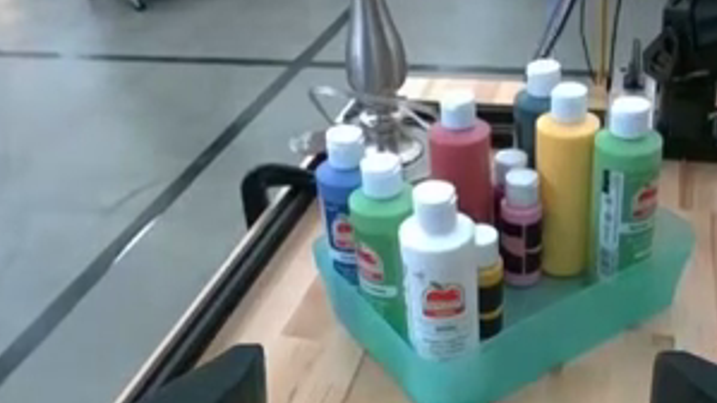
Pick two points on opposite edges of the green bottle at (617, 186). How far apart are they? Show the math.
Physical size ≈ 4.3 cm
Opposite edges: (592, 186), (657, 188)
Size in the image = sqrt((657 - 592)^2 + (188 - 186)^2) = 65 px
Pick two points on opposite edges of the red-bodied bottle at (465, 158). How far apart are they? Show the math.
Physical size ≈ 4.3 cm
Opposite edges: (431, 160), (491, 157)
Size in the image = sqrt((491 - 431)^2 + (160 - 157)^2) = 60 px
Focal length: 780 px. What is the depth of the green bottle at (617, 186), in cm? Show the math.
Distance from the camera = focal length * physical size / size in the image = 780 * 4.3 / 65 = 51.6 cm
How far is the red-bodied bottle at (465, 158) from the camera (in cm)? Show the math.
Distance from the camera = focal length * physical size / size in the image = 780 * 4.3 / 60 = 55.9 cm
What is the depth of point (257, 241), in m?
0.64
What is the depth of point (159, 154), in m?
2.35
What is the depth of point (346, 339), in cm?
54.7
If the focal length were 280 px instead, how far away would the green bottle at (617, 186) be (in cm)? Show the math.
Distance from the camera = focal length * physical size / size in the image = 280 * 4.3 / 65 = 18.5 cm
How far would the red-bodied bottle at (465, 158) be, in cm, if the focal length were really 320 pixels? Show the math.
Distance from the camera = focal length * physical size / size in the image = 320 * 4.3 / 60 = 22.9 cm
